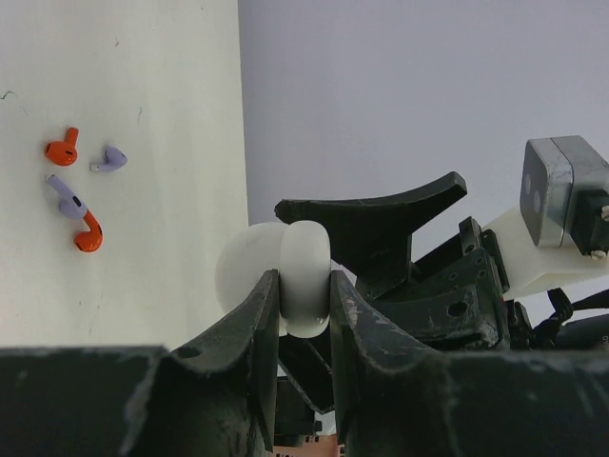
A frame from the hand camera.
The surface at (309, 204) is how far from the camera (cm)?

Approx. 24.7 cm.

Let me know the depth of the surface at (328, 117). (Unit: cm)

Approx. 73.1 cm.

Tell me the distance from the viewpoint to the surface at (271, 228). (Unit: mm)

Approx. 162 mm.

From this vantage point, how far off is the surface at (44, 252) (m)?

Approx. 0.224 m.

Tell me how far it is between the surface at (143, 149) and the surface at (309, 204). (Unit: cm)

Approx. 18.6 cm.

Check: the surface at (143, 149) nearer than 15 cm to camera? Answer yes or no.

No.

